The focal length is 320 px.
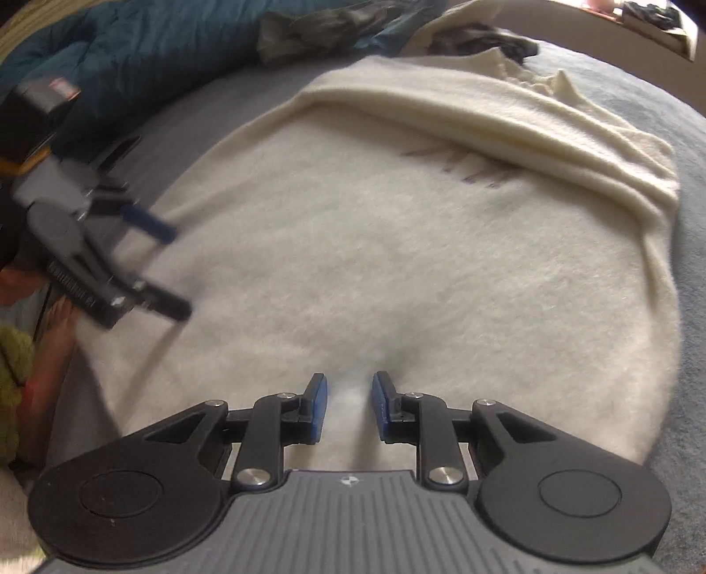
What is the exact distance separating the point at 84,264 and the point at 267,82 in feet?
1.671

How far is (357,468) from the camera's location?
5.65 inches

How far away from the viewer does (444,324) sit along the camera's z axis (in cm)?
17.5

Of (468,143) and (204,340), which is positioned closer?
(204,340)

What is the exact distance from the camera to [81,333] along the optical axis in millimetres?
229

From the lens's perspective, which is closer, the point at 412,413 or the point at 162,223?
the point at 412,413

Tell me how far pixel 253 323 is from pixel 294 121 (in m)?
0.260

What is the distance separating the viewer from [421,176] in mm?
243

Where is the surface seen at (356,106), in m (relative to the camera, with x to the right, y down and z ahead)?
(0.007, -0.212, 0.313)

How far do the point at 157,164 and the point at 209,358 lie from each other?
0.348 metres

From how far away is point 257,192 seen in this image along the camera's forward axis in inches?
10.69

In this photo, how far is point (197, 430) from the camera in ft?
0.232

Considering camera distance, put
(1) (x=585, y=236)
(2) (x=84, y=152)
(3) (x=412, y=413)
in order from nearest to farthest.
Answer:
(3) (x=412, y=413), (1) (x=585, y=236), (2) (x=84, y=152)

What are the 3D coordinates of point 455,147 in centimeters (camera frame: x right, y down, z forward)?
(9.4, -13.8, 26.0)

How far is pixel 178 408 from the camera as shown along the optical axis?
17.6 cm

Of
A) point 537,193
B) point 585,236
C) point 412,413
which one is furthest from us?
point 537,193

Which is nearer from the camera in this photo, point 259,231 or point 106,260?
point 106,260

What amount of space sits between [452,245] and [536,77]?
1.280 ft

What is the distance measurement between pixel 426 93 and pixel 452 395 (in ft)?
0.949

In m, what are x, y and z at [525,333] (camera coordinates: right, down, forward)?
(0.096, 0.017, 0.162)

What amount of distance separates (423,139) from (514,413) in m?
0.266

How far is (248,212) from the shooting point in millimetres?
259

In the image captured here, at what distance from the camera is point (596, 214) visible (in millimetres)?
193
